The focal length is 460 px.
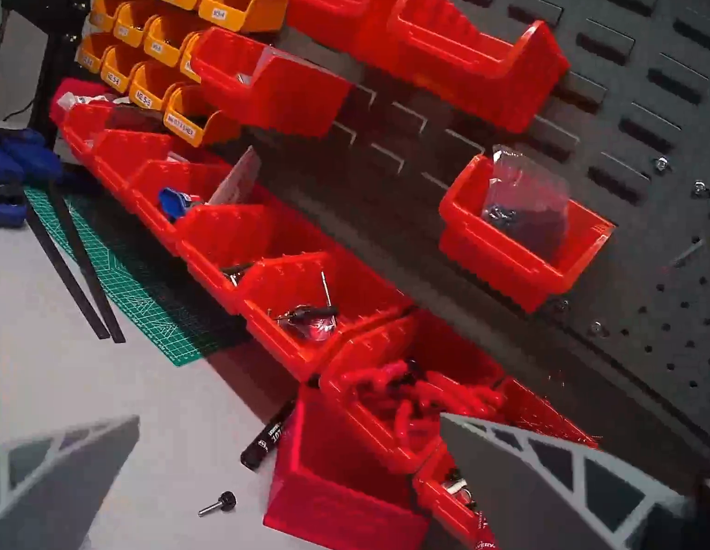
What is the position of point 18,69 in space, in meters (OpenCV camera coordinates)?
(-1.115, -0.715, 1.304)

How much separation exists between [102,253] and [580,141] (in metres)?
0.571

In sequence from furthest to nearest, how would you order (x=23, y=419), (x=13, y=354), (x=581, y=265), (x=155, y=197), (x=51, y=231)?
(x=51, y=231) → (x=155, y=197) → (x=13, y=354) → (x=23, y=419) → (x=581, y=265)

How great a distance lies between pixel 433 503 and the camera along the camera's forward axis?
32.1 cm

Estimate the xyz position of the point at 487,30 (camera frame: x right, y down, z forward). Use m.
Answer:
(0.137, -0.247, 0.455)

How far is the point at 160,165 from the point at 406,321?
32.7cm

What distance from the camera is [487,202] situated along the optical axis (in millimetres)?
342

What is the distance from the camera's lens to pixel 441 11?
365mm

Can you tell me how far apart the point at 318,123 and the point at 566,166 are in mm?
269

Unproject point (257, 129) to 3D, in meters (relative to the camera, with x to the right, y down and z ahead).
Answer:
(-0.133, -0.206, 0.623)

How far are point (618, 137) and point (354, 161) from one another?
27.7 cm

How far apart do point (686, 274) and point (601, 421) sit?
0.161m

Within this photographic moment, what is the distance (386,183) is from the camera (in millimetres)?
530

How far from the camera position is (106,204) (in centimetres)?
67.8

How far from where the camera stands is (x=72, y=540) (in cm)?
7.0

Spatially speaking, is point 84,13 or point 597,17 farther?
point 84,13

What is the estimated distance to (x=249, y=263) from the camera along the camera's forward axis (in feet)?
1.758

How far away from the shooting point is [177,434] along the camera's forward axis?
382 millimetres

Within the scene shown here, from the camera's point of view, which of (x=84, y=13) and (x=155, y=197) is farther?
(x=84, y=13)

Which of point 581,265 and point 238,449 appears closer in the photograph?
point 581,265

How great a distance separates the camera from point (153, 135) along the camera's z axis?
23.01 inches

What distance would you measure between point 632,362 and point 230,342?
42.7 cm

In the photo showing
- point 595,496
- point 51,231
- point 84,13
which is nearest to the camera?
point 595,496
